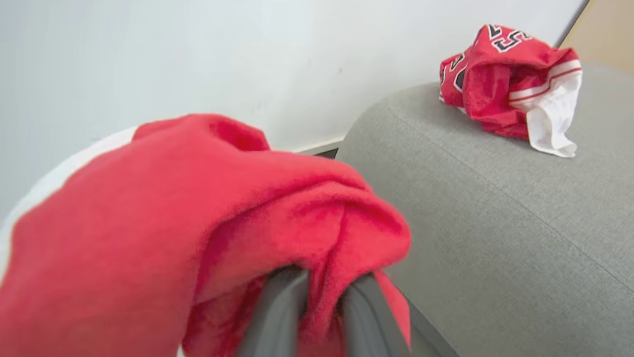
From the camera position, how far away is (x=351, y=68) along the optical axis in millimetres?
704

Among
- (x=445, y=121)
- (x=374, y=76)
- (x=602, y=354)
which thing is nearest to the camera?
(x=602, y=354)

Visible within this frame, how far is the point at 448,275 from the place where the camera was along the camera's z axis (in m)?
0.393

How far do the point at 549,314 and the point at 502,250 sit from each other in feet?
0.259

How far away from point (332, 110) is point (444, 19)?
0.371 meters

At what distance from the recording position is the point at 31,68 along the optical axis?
14.28 inches

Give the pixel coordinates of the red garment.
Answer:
(173, 237)

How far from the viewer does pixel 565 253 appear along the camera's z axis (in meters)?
0.309

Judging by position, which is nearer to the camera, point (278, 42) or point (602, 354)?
point (602, 354)

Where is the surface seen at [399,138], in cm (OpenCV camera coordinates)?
(11.6, -5.6, 43.2)

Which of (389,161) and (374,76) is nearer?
(389,161)

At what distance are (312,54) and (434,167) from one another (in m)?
0.355

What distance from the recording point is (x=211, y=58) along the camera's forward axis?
1.638 ft

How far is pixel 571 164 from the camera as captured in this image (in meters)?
0.370

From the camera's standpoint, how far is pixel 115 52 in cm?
41.1

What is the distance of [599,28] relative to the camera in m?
1.081

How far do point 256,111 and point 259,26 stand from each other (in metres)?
0.158

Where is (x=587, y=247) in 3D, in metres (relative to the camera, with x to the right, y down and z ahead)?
(0.280, 0.071, 0.305)
